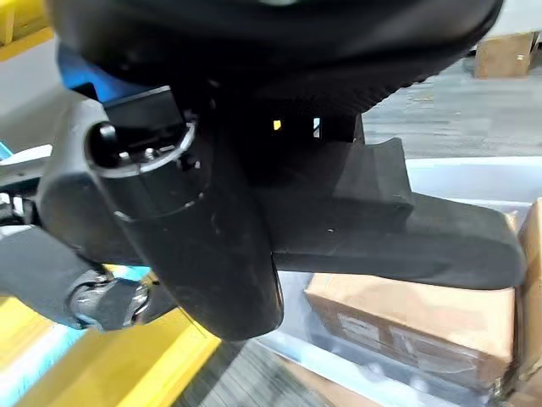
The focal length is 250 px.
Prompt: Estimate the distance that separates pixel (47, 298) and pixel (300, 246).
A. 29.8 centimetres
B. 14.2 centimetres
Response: B

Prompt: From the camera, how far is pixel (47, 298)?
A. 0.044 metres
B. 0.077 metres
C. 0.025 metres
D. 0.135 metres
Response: D

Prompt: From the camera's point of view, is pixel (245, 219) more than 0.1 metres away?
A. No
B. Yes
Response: A

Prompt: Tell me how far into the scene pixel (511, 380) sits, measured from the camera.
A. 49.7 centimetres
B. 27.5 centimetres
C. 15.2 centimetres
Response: B

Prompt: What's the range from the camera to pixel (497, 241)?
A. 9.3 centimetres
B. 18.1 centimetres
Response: A

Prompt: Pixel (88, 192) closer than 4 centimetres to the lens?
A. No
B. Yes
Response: A

